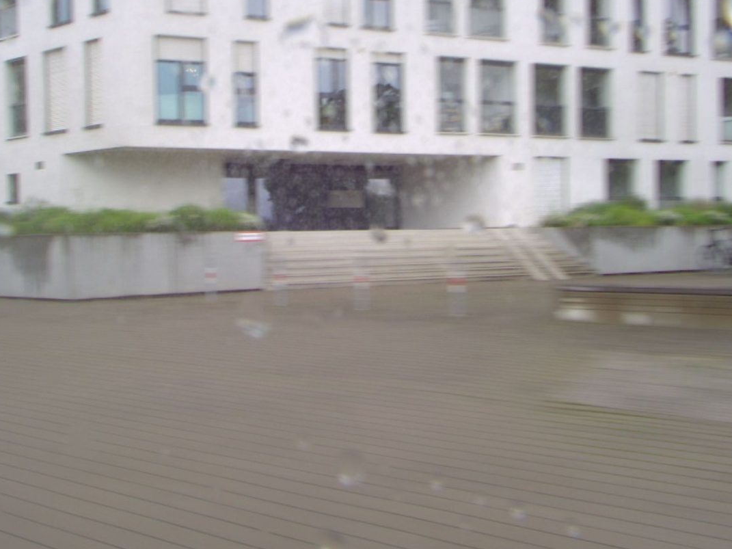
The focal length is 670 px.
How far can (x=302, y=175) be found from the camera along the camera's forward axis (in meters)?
26.9

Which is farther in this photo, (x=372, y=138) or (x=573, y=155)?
(x=573, y=155)

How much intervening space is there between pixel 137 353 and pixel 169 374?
4.58ft

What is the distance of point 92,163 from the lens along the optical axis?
18.7 meters

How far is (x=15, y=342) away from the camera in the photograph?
941cm

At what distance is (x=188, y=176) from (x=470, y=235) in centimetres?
852

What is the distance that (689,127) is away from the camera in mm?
24397

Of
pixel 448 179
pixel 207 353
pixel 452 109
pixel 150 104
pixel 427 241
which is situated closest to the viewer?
pixel 207 353

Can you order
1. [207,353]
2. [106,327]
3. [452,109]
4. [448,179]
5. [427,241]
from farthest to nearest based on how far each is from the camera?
1. [448,179]
2. [452,109]
3. [427,241]
4. [106,327]
5. [207,353]

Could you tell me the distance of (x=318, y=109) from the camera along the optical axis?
1929cm

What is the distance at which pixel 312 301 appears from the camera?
45.2ft

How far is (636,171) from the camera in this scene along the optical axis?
77.7ft

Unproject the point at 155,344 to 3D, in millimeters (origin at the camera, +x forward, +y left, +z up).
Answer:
(8885, 2841, -915)

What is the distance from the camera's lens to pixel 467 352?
8.10 metres

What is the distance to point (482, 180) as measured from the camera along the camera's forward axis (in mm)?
22096

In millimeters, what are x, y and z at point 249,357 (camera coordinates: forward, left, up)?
(8049, 1408, -966)

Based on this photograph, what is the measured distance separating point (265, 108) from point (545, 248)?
8.94 meters

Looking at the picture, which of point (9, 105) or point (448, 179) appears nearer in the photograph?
point (9, 105)

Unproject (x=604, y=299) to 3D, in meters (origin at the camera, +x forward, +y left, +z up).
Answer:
(10.02, -3.43, -0.34)

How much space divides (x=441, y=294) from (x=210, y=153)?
8.80m

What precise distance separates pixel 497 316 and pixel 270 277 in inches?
255

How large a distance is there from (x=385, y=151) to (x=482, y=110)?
5.18 metres

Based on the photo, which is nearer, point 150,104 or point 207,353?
point 207,353
